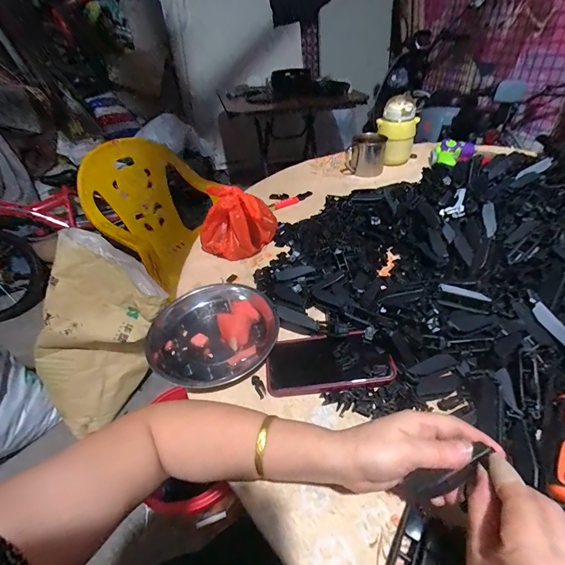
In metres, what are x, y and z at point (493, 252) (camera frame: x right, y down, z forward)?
(0.323, -0.046, 0.478)

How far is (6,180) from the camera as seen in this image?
4.261 ft

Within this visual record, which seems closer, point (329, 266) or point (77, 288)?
point (329, 266)

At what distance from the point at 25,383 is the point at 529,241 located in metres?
1.39

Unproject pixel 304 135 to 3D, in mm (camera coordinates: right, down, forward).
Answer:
(161, -1088, 2307)

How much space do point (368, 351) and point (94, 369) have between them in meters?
1.04

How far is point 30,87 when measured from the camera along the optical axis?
41.38 inches

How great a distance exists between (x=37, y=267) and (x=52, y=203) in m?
0.31

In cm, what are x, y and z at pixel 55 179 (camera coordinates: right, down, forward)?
(-102.8, -46.8, 141.8)

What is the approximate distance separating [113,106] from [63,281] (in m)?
1.24

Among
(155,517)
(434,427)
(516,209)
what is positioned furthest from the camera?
(155,517)

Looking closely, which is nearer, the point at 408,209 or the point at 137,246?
the point at 408,209

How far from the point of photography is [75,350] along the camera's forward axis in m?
1.03

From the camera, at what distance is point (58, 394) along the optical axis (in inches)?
41.28

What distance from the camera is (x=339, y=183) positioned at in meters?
0.85

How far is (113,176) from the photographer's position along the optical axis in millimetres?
1208

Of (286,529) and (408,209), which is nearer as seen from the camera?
(286,529)

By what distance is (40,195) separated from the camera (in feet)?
4.74

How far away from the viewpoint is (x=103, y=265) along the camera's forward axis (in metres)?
0.97

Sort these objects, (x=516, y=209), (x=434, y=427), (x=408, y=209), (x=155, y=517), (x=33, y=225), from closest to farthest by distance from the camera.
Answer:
(x=434, y=427) → (x=516, y=209) → (x=408, y=209) → (x=155, y=517) → (x=33, y=225)

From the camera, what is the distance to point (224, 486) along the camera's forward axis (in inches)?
27.15

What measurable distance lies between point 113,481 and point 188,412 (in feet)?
0.27

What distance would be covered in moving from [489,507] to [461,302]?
264 millimetres
